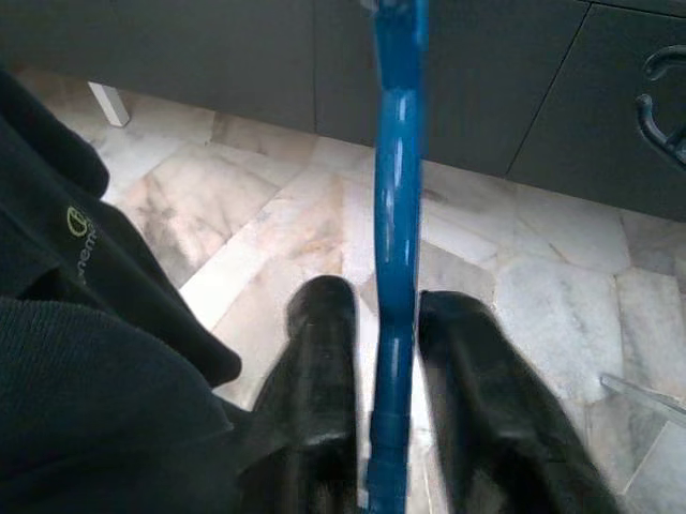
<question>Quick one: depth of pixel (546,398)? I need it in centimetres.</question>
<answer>Approx. 6.4 cm</answer>
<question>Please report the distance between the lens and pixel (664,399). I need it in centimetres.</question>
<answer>Approx. 78.6 cm</answer>
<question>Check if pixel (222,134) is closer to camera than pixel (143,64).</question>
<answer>No</answer>
